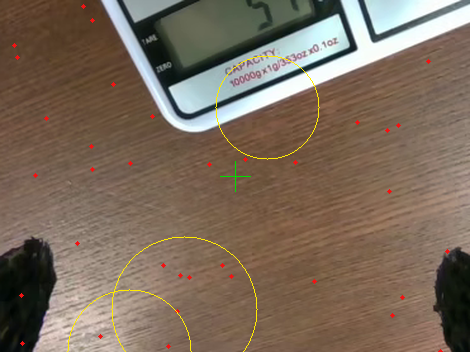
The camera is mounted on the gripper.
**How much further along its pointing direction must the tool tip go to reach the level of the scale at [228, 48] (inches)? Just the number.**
2.8

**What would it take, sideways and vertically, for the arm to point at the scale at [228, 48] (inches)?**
0.3 to the left, then 1.3 up

